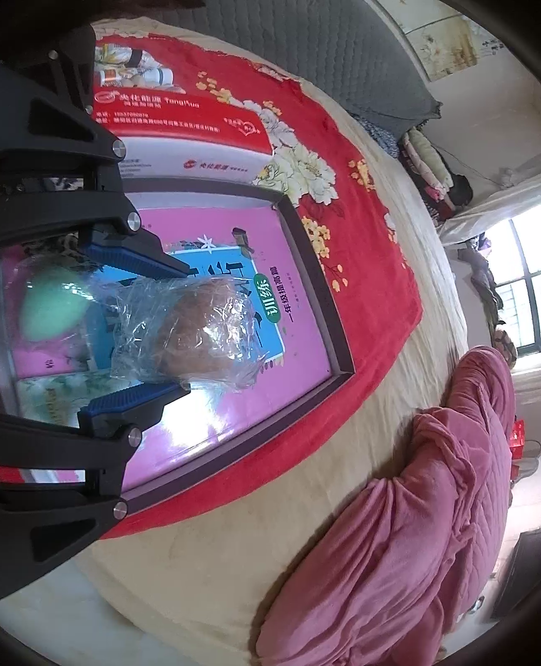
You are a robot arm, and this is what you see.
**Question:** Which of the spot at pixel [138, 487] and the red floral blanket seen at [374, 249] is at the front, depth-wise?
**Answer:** The spot at pixel [138, 487].

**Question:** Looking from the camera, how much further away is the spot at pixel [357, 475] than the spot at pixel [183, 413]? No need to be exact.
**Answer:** Approx. 11cm.

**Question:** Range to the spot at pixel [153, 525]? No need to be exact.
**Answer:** Approx. 14cm.

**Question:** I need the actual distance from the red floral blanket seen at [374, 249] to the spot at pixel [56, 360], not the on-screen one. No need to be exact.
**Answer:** Approx. 52cm.

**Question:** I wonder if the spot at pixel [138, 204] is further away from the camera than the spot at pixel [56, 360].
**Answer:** Yes.

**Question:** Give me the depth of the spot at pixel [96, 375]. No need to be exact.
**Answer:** Approx. 13cm.

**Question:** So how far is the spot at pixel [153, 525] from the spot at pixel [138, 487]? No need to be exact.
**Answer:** Approx. 4cm.

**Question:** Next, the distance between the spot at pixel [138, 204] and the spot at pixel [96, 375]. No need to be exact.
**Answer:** Approx. 15cm.

